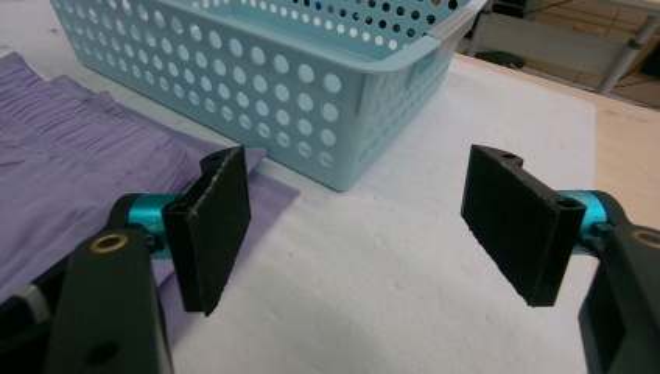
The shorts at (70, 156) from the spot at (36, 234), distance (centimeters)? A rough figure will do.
5 cm
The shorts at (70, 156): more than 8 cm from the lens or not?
yes
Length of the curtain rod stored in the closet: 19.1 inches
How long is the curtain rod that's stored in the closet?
The curtain rod in the closet is 19.1 inches long.
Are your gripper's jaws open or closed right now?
Open
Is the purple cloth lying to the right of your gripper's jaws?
No, the purple cloth is on the left side of your view.
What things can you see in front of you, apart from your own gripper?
A basket, some fabric and a table
